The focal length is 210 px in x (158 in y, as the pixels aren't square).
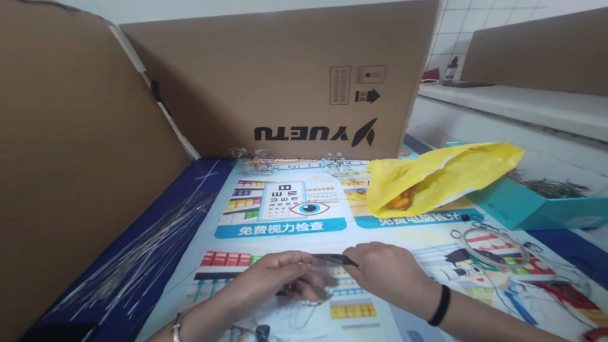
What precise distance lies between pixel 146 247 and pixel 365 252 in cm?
38.9

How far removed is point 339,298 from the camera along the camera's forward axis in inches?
10.87

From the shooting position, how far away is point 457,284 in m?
0.279

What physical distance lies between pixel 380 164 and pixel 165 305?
51.7 cm

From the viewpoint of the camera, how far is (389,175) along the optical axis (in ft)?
1.578

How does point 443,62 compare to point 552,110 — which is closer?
point 552,110

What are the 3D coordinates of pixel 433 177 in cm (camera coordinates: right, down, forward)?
(27.5, 1.9, 43.1)

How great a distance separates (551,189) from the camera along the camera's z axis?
0.346 meters

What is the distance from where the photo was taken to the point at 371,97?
508 millimetres

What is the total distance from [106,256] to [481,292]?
0.589 m

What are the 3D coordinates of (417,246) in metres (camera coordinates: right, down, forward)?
(0.191, 0.169, 0.340)

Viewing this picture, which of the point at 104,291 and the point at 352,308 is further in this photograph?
the point at 104,291

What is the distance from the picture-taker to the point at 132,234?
1.363 feet

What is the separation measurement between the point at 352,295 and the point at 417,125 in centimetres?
93.3

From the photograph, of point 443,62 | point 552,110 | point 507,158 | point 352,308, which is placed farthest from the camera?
point 443,62

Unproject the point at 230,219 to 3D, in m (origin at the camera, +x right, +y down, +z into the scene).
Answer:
(-0.150, 0.135, 0.434)

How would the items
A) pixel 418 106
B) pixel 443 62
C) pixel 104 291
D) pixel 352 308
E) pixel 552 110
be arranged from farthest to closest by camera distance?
pixel 443 62, pixel 418 106, pixel 552 110, pixel 104 291, pixel 352 308

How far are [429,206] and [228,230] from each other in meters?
0.383

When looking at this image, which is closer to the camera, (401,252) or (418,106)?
(401,252)

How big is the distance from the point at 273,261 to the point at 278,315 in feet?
0.311

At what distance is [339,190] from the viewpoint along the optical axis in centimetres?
50.4

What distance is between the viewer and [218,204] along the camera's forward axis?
0.486 meters

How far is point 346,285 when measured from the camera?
29.2 cm
